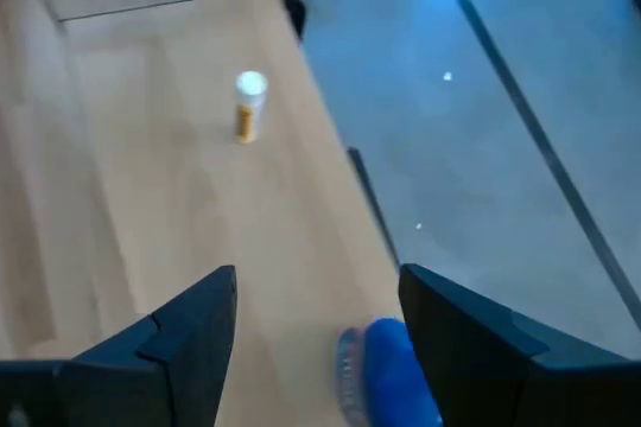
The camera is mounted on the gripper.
With respect to the gripper tips, the lateral displacement of the blue bottle at 397,370 is 4.6 centimeters right.
In this camera frame, the fingers aim at the blue bottle at 397,370 once they move down.
The along-axis distance from the fingertips to the blue bottle at 397,370 works out to 5.9 centimeters.
